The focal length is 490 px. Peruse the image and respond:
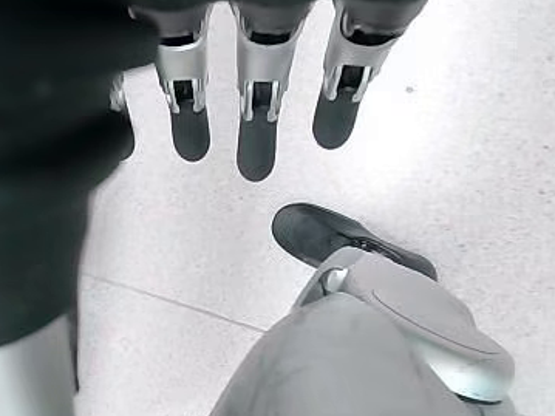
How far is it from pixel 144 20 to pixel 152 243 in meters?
0.641

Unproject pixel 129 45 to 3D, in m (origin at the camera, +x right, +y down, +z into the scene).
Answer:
(-0.019, -0.020, 0.062)

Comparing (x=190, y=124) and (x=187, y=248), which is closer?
(x=190, y=124)

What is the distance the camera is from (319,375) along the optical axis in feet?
0.403

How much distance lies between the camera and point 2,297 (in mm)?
62

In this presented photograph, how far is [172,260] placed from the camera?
0.669 meters

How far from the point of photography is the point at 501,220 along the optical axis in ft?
1.859

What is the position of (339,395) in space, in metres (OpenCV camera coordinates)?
(0.014, 0.044, 0.114)

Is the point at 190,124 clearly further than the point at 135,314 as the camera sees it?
No

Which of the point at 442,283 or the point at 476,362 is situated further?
the point at 442,283

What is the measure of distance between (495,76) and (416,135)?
0.090 meters

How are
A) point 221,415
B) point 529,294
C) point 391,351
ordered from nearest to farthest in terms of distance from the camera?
point 221,415 → point 391,351 → point 529,294

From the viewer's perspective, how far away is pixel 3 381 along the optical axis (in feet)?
0.222

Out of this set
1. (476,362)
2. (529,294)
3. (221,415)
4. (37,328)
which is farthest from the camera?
(529,294)

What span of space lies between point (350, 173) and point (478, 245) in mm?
157

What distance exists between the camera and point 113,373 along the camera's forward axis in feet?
2.296

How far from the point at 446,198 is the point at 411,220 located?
0.133ft

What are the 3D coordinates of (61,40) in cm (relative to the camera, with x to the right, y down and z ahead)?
(-2.4, -1.8, 5.3)

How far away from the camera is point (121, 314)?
69.6 centimetres

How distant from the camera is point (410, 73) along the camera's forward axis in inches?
23.32

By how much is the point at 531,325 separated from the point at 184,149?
499 millimetres

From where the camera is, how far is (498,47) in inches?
22.49
